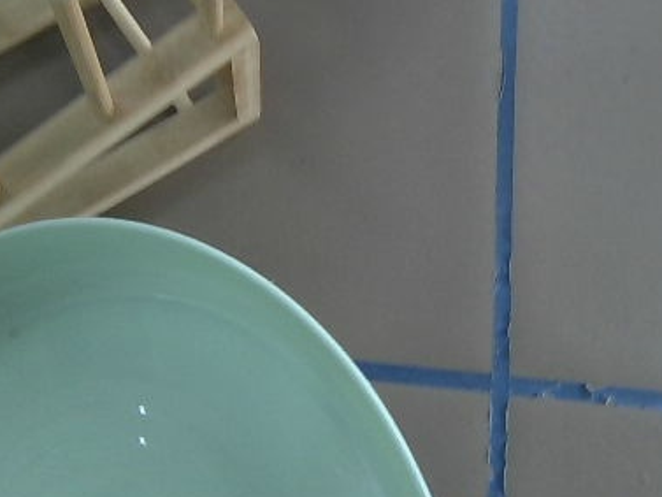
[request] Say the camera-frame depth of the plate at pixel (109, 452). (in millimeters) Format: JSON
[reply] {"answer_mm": 200}
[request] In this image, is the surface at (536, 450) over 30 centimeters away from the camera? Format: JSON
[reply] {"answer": true}
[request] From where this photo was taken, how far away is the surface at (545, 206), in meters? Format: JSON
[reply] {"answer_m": 0.470}
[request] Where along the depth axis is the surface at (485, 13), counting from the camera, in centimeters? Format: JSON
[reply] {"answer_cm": 50.4}
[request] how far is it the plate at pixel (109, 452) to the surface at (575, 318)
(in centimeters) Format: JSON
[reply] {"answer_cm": 31.5}
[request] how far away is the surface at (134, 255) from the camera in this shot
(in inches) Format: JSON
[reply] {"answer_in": 7.5}
